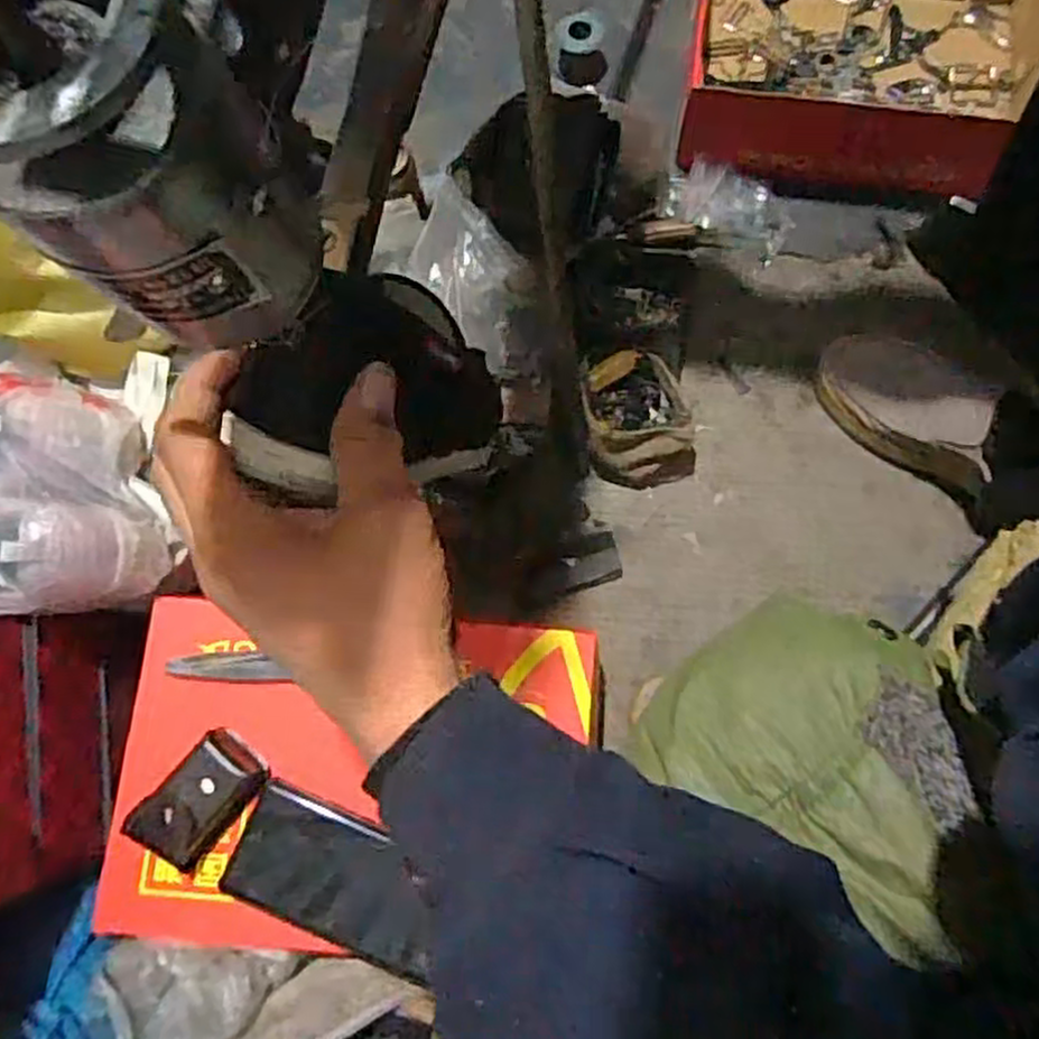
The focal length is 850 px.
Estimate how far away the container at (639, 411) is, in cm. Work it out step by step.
Edges: (639, 350), (639, 490)
True size ≈ 12.3 cm
Size in pixels = 490 - 350 = 140 px
Distance = focal length · true size / size in pixels = 850 · 12.3 / 140 = 74.7 cm
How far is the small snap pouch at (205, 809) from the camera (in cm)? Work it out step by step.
Edges: (244, 742), (149, 851)
True size ≈ 9.7 cm
Size in pixels = √((244 - 149)² + (851 - 742)²) = 145 px
Distance = focal length · true size / size in pixels = 850 · 9.7 / 145 = 56.9 cm
